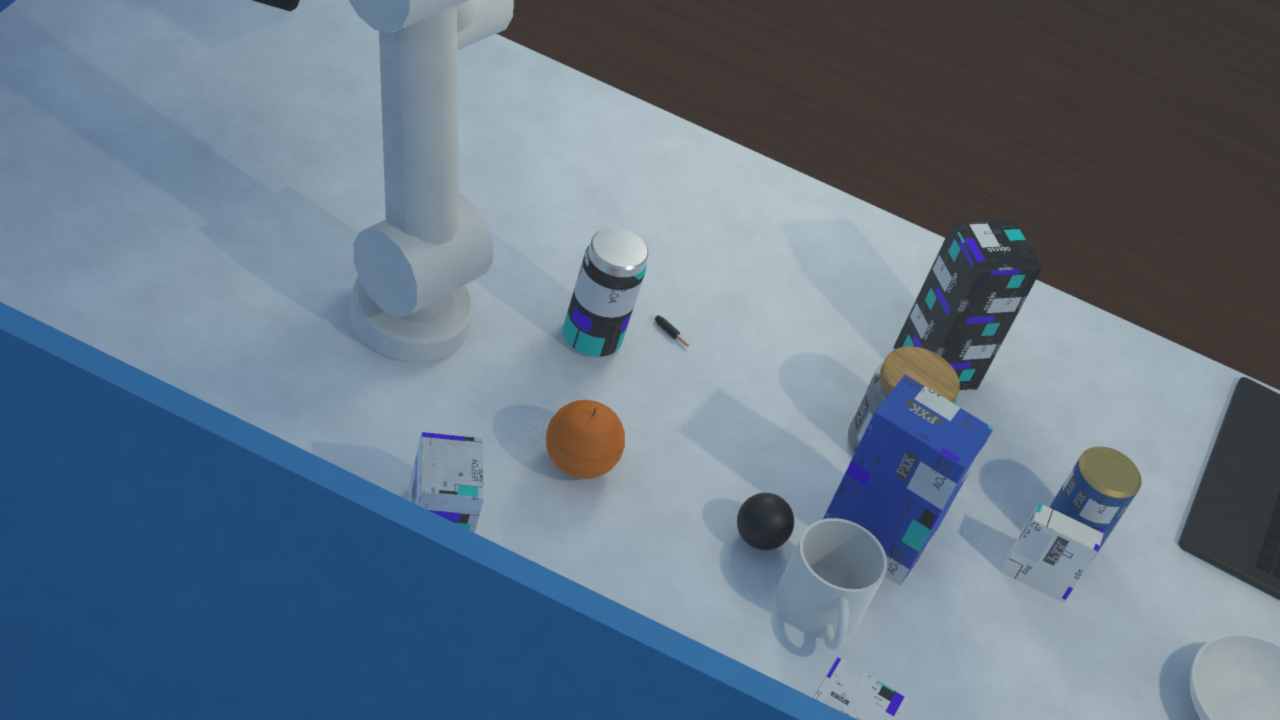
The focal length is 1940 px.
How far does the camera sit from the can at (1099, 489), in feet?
Around 6.3 feet
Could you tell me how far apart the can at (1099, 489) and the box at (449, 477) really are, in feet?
Around 2.1 feet
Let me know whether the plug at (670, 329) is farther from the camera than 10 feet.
Nope
